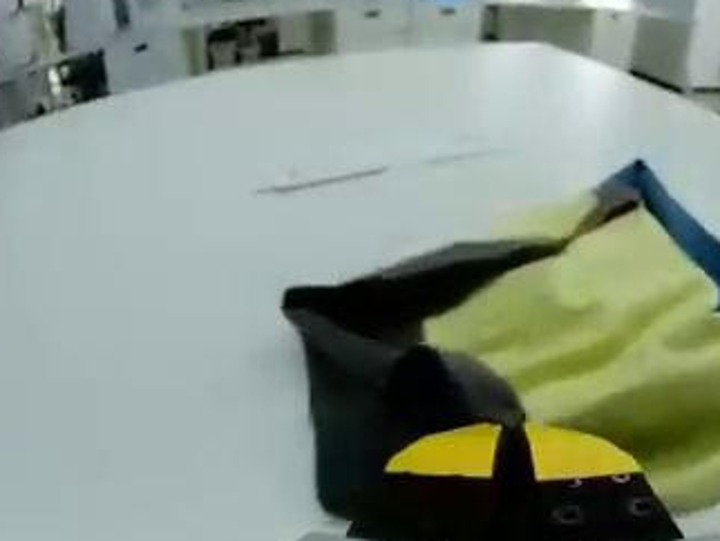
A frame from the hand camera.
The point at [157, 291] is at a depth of 0.35 m.
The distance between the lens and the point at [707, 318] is 0.19 m.
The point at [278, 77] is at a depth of 0.86 m.
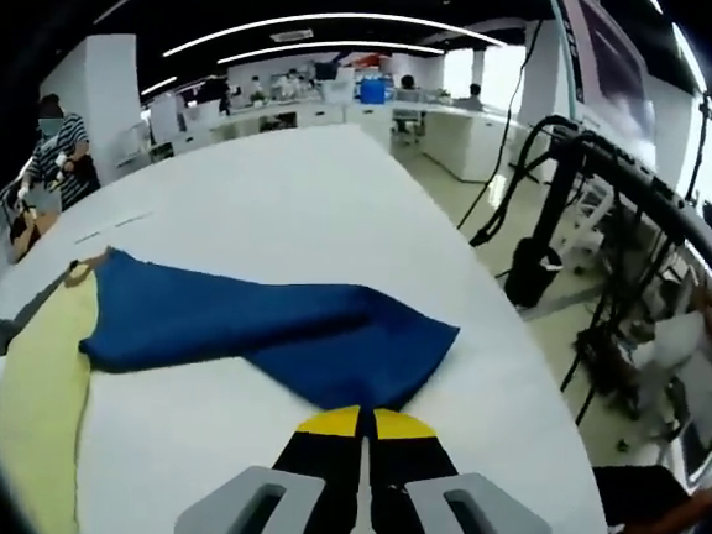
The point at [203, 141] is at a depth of 1.83 m.
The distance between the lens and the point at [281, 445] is 0.11 m.
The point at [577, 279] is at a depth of 1.36 m.
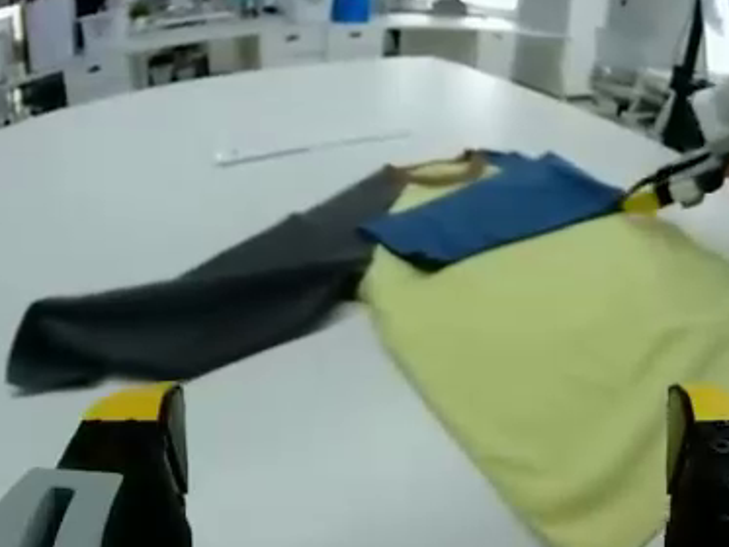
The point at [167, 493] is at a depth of 0.08 m.
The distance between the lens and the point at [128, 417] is 0.09 m.
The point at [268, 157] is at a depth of 0.52 m.
